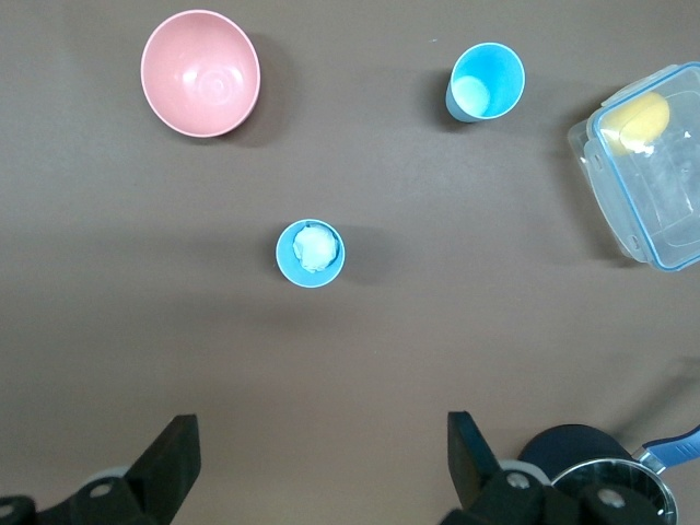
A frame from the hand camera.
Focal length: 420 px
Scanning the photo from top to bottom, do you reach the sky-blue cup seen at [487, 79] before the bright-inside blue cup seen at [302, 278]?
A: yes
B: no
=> A
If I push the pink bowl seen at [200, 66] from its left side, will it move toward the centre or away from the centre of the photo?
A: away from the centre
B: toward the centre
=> B
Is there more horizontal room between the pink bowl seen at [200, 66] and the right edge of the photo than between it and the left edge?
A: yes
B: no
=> A
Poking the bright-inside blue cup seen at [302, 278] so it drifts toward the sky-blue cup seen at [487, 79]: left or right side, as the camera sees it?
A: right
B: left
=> B
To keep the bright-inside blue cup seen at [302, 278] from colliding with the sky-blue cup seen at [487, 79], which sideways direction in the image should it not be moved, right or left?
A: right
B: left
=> A
